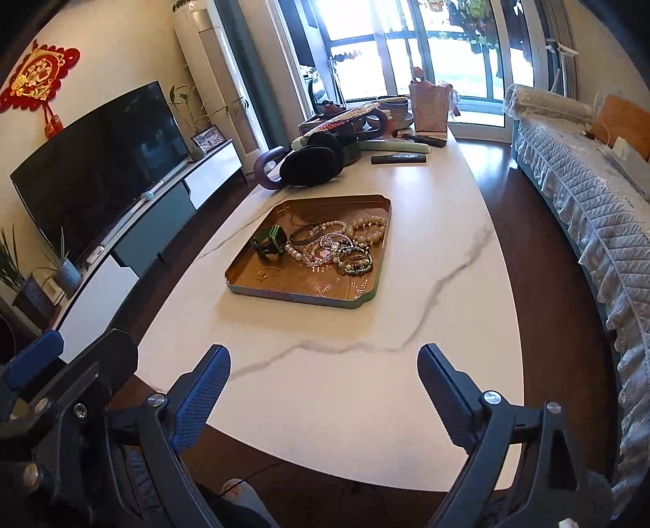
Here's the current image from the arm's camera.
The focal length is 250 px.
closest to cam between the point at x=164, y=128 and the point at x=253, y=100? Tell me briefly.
the point at x=164, y=128
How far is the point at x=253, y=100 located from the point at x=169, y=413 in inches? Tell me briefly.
Straight line: 90.7 inches.
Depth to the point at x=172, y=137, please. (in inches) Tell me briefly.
Somewhere near 48.1 inches.
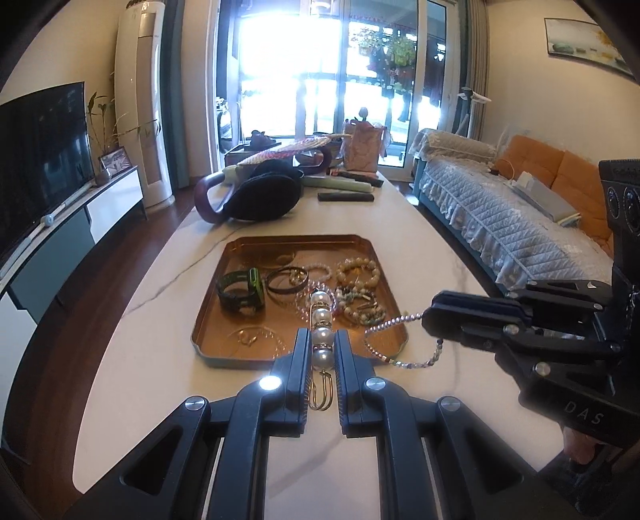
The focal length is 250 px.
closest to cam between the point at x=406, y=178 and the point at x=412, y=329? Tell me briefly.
the point at x=412, y=329
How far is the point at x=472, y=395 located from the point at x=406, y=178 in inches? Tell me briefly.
Straight line: 93.0 inches.
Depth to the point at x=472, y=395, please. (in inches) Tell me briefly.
Somewhere near 8.6 inches.
